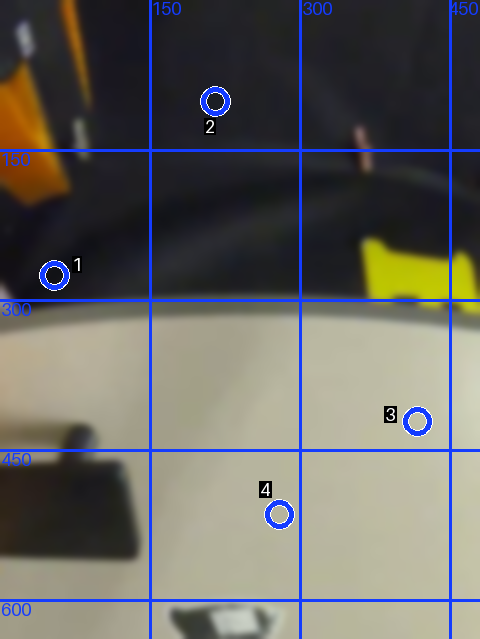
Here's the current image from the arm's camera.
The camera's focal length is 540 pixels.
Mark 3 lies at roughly 139 millimetres from the camera.
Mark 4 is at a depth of 151 millimetres.
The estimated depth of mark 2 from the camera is 1077 millimetres.
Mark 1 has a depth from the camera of 1024 millimetres.
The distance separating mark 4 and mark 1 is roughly 992 millimetres.
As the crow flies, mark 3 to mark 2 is 1074 millimetres.
